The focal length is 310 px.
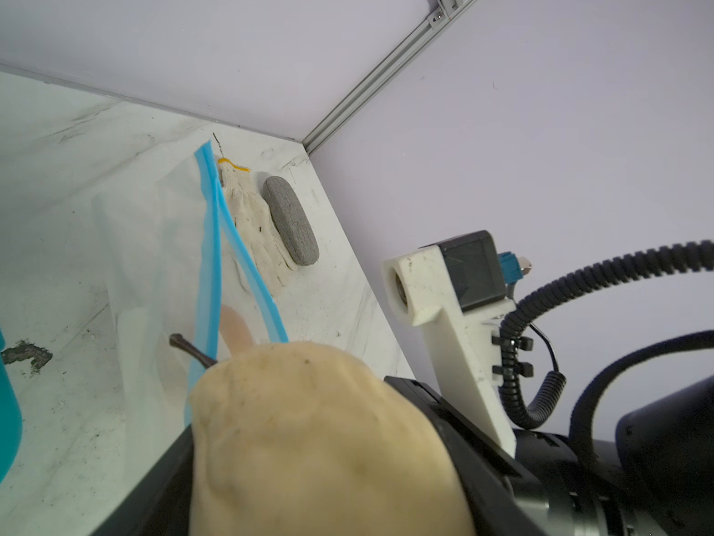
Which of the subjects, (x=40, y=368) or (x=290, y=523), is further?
(x=40, y=368)

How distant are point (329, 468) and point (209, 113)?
1.959ft

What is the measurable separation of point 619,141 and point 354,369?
68.6 cm

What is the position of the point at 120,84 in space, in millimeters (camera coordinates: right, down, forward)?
(-321, -233, 378)

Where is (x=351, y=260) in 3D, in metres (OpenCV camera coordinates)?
(-0.018, -0.017, 0.698)

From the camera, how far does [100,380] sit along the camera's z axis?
24.5cm

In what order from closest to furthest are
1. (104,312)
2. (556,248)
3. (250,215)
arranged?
1. (104,312)
2. (250,215)
3. (556,248)

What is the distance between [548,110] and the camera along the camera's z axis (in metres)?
0.60

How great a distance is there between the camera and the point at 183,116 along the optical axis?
449mm

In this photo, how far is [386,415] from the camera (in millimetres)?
72

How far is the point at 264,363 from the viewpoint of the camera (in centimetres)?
7.9

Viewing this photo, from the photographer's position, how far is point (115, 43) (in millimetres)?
334

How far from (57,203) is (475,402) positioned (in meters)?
0.38

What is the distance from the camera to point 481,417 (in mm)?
142

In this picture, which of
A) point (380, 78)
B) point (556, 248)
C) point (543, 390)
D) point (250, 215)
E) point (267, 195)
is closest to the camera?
point (543, 390)

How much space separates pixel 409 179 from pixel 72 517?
701 mm

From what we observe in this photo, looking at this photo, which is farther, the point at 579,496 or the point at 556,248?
the point at 556,248

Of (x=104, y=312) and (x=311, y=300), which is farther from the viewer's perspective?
(x=311, y=300)

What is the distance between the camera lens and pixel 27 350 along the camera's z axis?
0.698 feet

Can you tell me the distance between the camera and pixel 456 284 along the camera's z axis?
0.466ft

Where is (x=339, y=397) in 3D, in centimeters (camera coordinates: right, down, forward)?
(-0.5, 2.8, 7.2)

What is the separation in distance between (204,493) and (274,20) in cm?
54.0

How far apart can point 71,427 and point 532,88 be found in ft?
2.57
